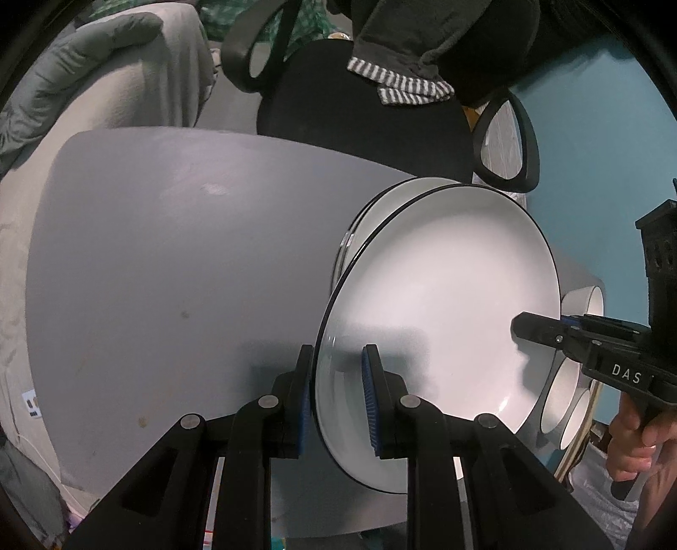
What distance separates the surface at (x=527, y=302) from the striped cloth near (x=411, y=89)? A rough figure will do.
481 millimeters

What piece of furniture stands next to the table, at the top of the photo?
A black chair with armrests

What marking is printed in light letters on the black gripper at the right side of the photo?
The letters "DAS" are printed on it.

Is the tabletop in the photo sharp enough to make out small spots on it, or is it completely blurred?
Sharp enough to see spots

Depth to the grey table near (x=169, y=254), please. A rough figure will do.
158 millimeters

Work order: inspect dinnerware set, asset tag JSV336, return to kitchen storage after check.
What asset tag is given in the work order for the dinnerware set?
JSV336

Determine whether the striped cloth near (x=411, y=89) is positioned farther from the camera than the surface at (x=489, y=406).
yes

